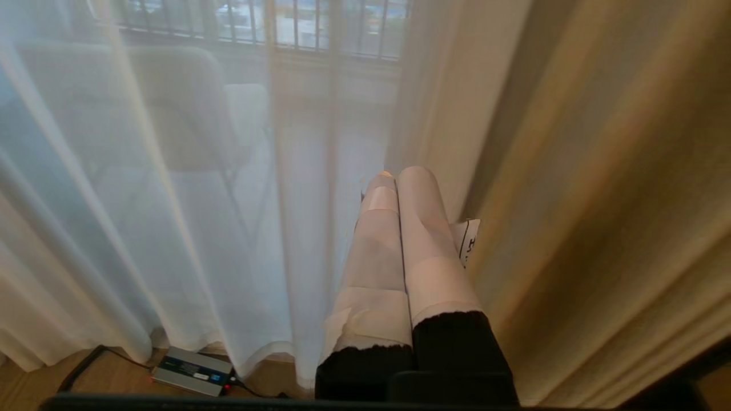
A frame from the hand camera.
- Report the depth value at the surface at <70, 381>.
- ~99.9 cm
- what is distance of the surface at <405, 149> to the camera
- ~51.0 cm
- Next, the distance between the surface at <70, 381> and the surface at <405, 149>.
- ~114.3 cm
